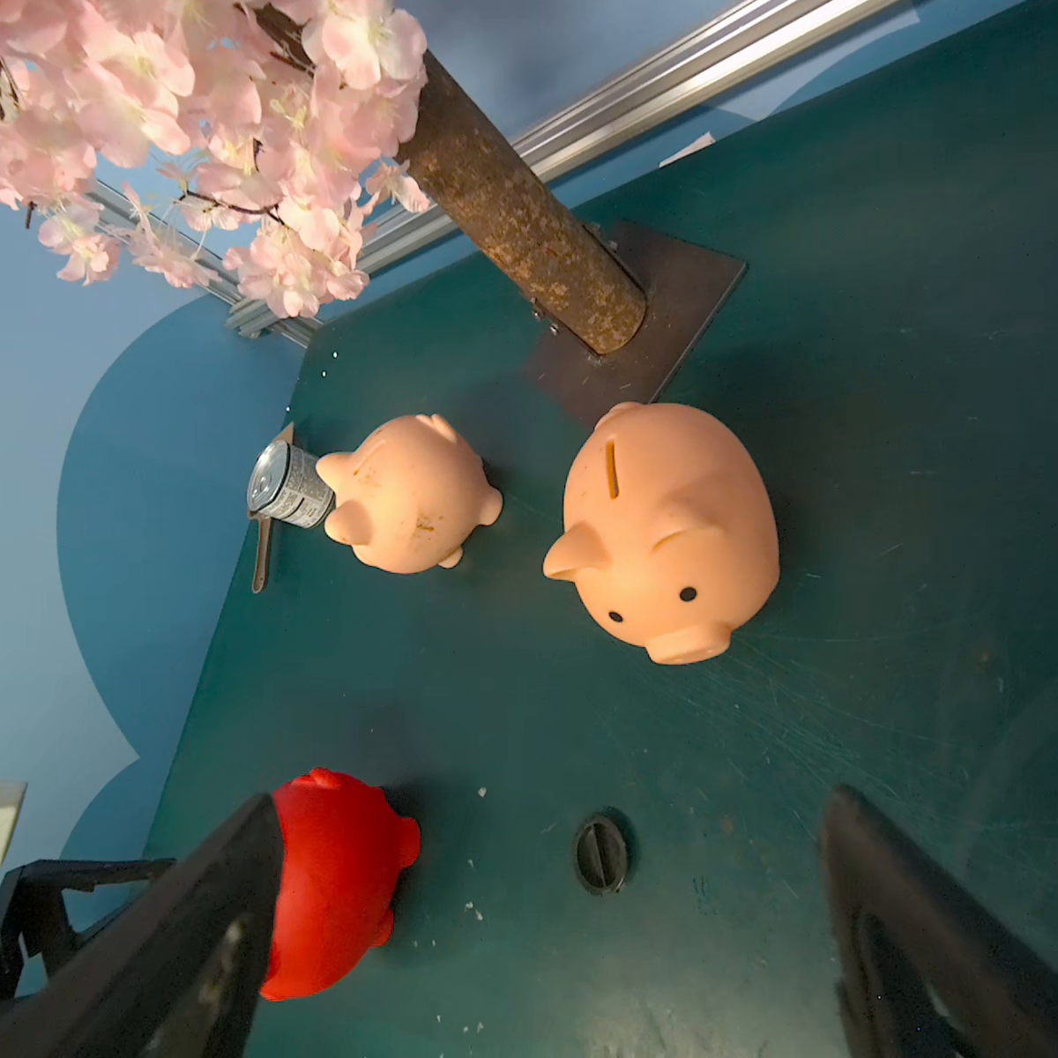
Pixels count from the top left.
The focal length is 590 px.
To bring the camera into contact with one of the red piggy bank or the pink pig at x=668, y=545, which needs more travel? the red piggy bank
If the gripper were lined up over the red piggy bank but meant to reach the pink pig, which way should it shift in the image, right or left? right
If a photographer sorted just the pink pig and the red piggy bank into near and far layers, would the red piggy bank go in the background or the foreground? the background
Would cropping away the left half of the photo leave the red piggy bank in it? no
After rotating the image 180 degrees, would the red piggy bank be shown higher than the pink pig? yes
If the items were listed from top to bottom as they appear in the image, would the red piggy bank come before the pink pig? no
